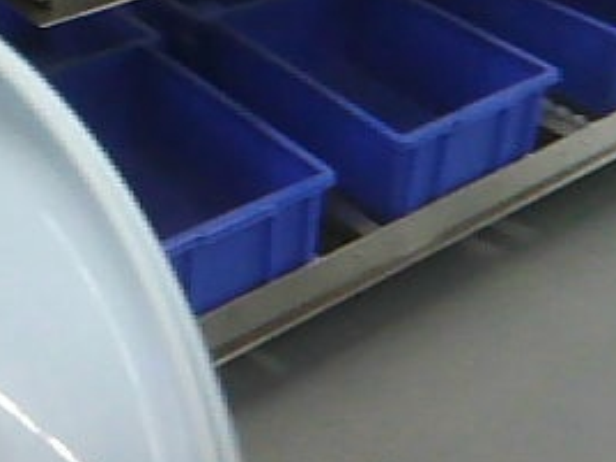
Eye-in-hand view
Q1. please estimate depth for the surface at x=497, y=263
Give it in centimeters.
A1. Depth: 206.0 cm.

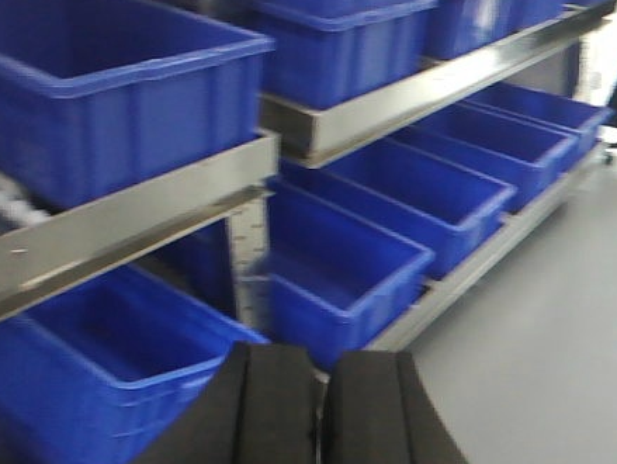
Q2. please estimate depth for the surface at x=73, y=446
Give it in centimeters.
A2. Depth: 96.2 cm.

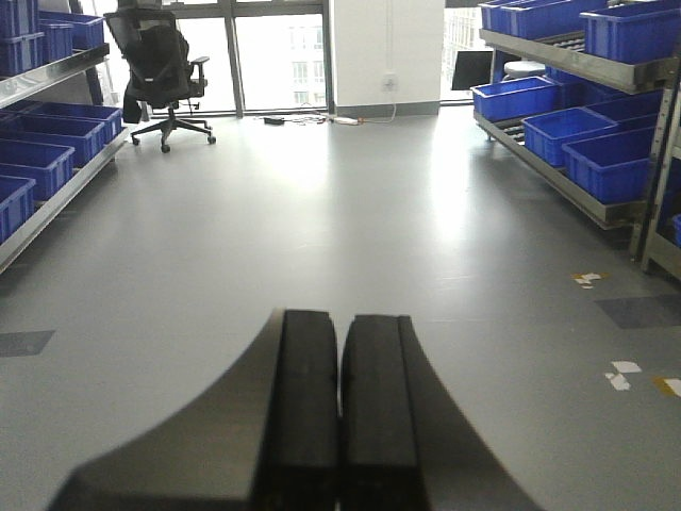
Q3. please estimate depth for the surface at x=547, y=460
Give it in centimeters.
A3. Depth: 126.7 cm.

